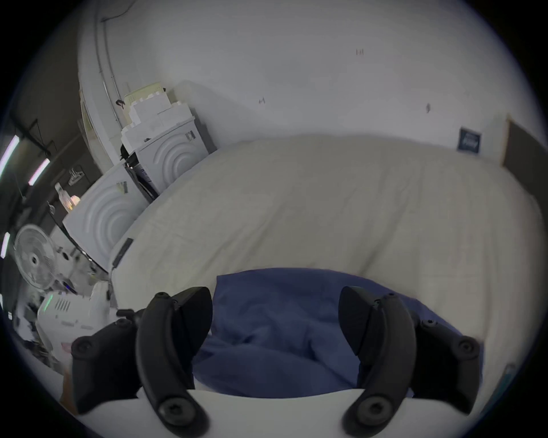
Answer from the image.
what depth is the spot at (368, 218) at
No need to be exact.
The depth is 12 in.
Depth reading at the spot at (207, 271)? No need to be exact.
Estimated at 13 in.
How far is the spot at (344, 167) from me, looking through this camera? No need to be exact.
About 19 in from the camera.
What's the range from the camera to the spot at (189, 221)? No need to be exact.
Depth: 20 in.
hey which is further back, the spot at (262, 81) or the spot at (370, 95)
the spot at (262, 81)
